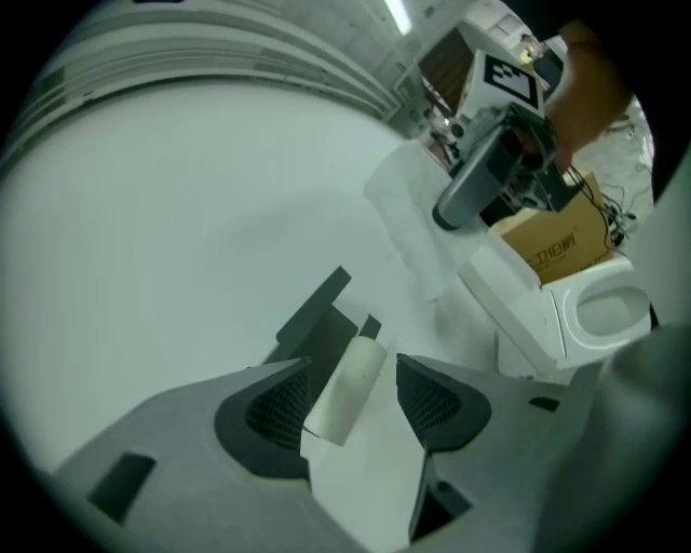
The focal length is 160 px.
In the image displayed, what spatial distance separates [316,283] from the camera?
26.9 centimetres

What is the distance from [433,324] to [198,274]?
49.0 cm

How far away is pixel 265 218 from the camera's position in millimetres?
267

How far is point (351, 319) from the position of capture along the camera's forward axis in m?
0.276

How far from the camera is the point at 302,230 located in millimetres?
301

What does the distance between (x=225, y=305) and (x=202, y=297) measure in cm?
3.3

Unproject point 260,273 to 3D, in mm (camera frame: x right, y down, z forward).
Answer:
(-132, -3, 225)

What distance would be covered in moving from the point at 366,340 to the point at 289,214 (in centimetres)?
27.0

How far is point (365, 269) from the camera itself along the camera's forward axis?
0.344 metres

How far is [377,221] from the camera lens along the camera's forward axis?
0.454 meters

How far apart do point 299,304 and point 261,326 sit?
0.209 ft

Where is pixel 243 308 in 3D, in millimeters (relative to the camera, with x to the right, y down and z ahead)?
(-142, 44, 194)

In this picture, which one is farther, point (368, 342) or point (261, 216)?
point (261, 216)

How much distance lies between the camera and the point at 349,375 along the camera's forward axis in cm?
14.9

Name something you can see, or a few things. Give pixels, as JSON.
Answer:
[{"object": "box", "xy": [550, 251]}]

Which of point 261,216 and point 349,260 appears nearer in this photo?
point 261,216

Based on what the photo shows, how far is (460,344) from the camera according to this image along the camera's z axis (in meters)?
0.394

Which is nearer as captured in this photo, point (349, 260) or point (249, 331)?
point (249, 331)
